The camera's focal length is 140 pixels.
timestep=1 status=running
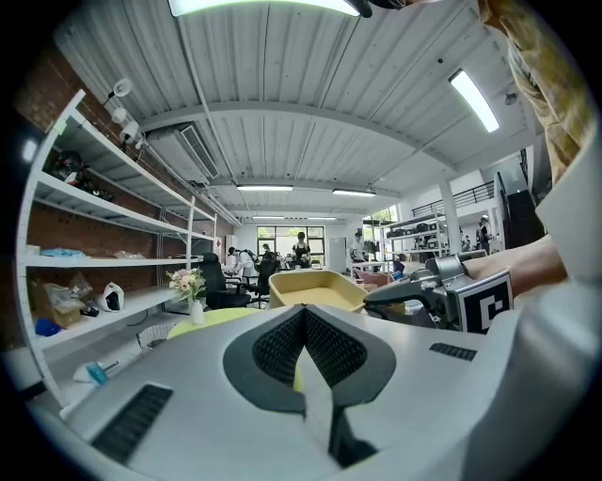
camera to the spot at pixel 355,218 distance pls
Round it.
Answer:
6.1 meters
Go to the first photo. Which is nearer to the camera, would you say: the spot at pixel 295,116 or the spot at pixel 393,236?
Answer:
the spot at pixel 295,116
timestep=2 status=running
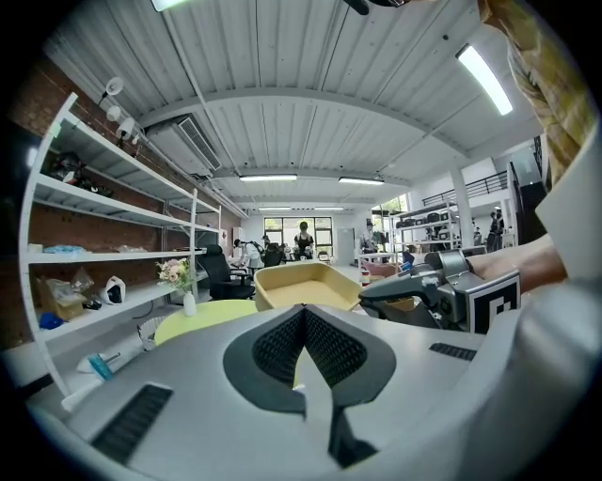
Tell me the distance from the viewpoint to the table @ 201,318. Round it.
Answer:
0.6 meters
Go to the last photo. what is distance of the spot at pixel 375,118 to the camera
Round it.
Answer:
1.7 meters
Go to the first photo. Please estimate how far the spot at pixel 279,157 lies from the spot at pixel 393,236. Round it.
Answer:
4.2 meters
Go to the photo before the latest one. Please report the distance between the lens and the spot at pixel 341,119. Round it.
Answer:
1.6 meters
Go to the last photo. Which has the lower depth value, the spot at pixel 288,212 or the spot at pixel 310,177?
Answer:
the spot at pixel 310,177
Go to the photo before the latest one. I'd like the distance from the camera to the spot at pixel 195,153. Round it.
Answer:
1.7 meters
